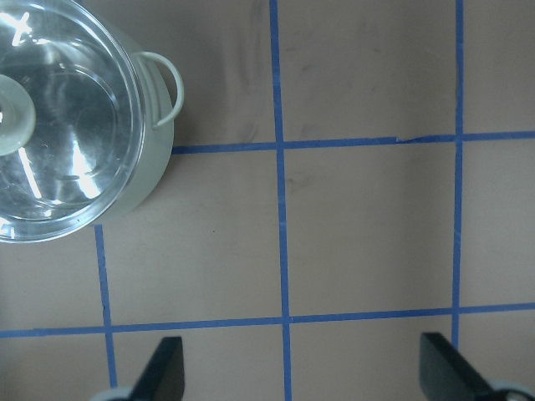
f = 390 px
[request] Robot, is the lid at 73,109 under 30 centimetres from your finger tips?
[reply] no
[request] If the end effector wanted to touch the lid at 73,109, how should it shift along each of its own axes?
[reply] 24.2 centimetres to the left, then 13.7 centimetres up, then 30.4 centimetres forward
